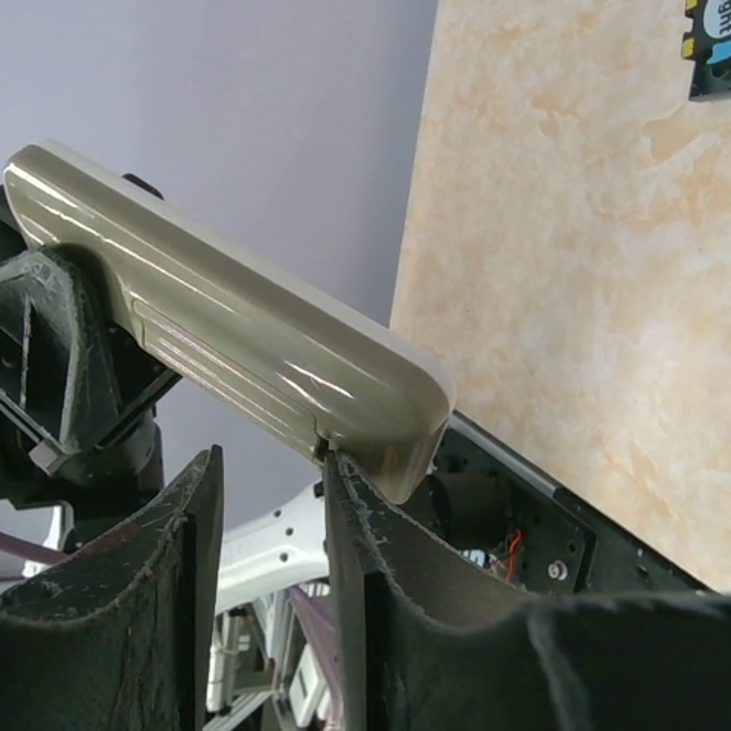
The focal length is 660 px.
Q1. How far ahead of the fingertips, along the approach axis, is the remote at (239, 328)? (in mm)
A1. 21

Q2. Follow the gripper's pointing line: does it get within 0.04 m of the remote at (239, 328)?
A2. Yes.

